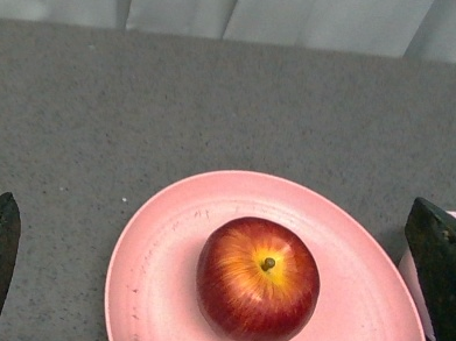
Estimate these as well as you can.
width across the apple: 77 mm.
